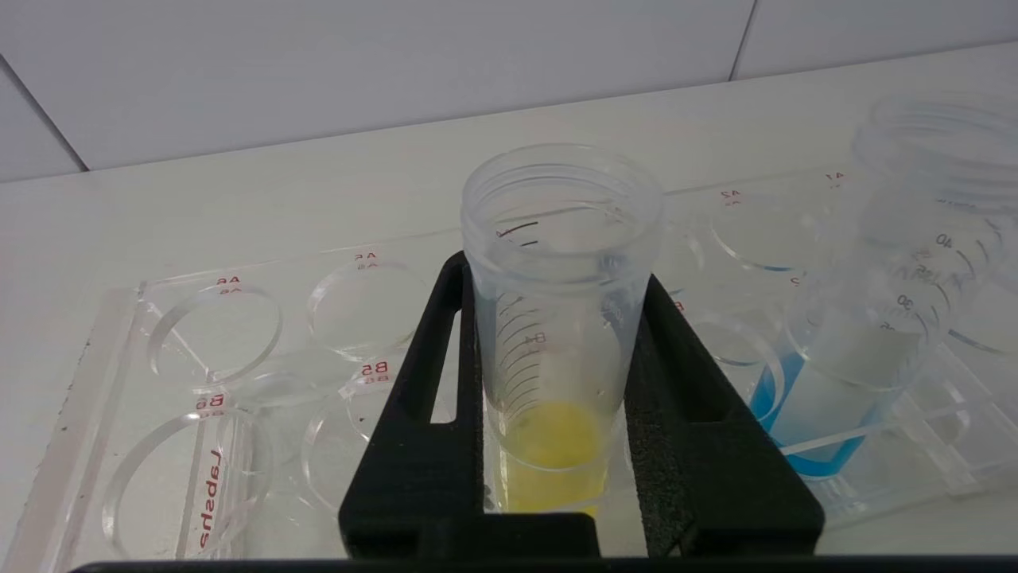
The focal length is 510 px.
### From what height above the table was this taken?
17.7 centimetres

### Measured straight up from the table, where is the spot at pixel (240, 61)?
4.9 centimetres

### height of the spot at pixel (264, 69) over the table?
4.3 centimetres

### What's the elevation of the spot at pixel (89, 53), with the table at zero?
6.1 centimetres

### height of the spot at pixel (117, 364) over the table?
0.0 centimetres

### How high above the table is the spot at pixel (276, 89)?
3.2 centimetres

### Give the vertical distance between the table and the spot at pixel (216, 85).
3.8 centimetres

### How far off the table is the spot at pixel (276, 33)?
6.0 centimetres

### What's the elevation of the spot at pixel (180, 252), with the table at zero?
0.0 centimetres

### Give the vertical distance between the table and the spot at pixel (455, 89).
1.8 centimetres

